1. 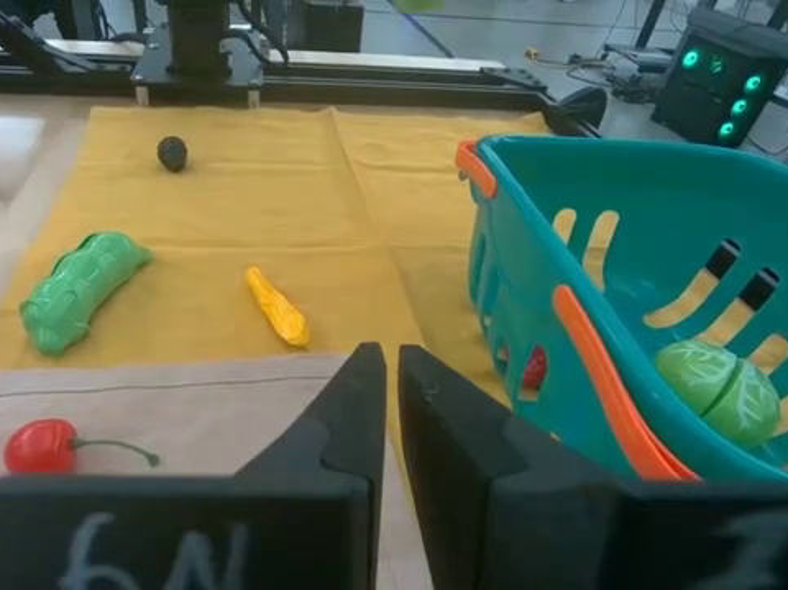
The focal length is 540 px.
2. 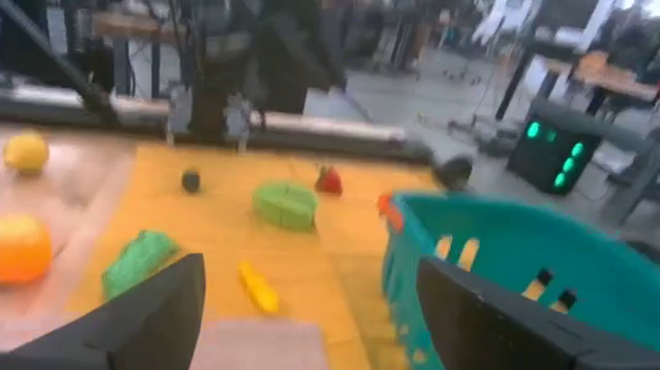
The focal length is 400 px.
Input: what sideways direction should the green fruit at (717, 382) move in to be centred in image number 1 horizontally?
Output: Left.
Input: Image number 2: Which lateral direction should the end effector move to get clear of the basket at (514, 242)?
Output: Left.
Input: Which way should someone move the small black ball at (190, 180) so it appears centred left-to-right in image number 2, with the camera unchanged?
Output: Right.
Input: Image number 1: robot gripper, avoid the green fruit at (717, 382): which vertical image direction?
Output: Up.
